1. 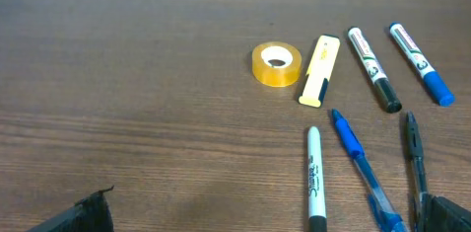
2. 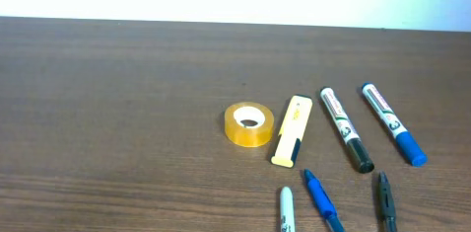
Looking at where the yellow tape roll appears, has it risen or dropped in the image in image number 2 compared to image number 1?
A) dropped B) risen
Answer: A) dropped
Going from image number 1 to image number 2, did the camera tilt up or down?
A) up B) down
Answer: A) up
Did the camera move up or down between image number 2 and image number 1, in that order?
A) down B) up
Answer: A) down
